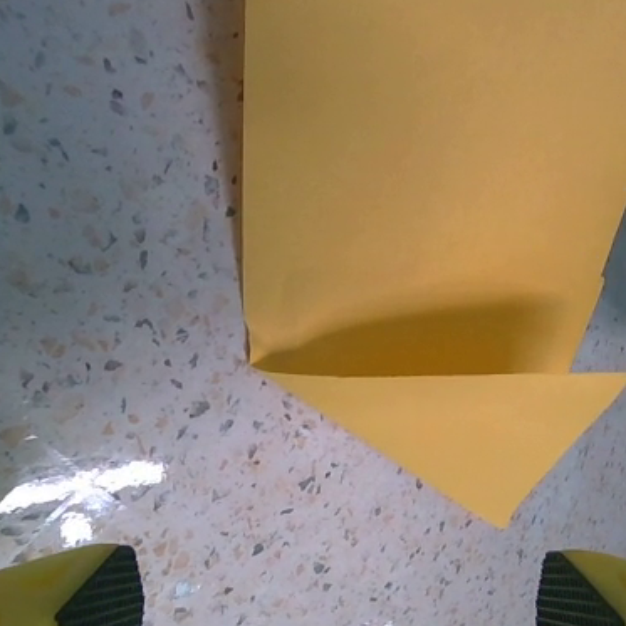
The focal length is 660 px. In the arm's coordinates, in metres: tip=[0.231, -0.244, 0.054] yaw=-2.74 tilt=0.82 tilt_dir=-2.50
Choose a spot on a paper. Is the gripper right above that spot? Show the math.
Paper: at (455, 96)
Where the gripper would land: (169, 470)
Error right in the image ≈ 0.054 m
Error up in the image ≈ 0.067 m
Image right, in the arm's axes = (cos(yaw), sin(yaw)) = (cos(-2.74), sin(-2.74)) = (-0.920, -0.391)
Image up, in the arm's axes = (-sin(yaw), cos(yaw)) = (0.391, -0.920)
Move = error right × image right + error up × image up = 0.054 × (-0.920, -0.391) + 0.067 × (0.391, -0.920) = (-0.023, -0.083) m
Target = tip + move = (0.231, -0.244) + (-0.023, -0.083) = (0.208, -0.327) m
Length of the move = √((-0.023)² + (-0.083)²) = 0.086 m
Lined up (within 0.02 m)? 0.086 ≥ 0.02, so no
